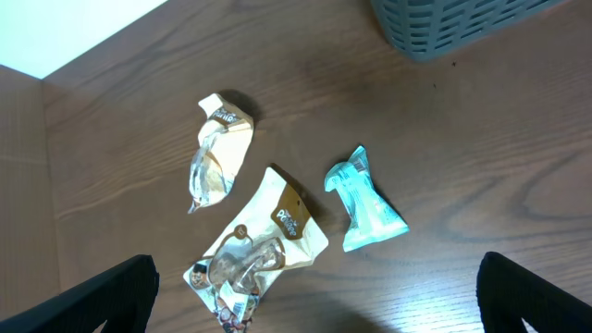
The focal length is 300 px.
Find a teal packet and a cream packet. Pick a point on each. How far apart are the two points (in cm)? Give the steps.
Teal packet: pixel (379, 225), depth ~ 37.8 cm
Cream packet: pixel (272, 240), depth ~ 42.3 cm
Offset in the image plane ~ 14.2 cm
Depth offset = 42.3 - 37.8 = 4.5 cm
Straight-line distance = sqrt(offset in the image plane**2 + depth offset**2) = sqrt(14.2**2 + 4.5**2) = 14.9 cm
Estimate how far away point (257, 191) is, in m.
0.475
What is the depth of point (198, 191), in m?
0.453
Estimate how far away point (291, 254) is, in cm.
40.4
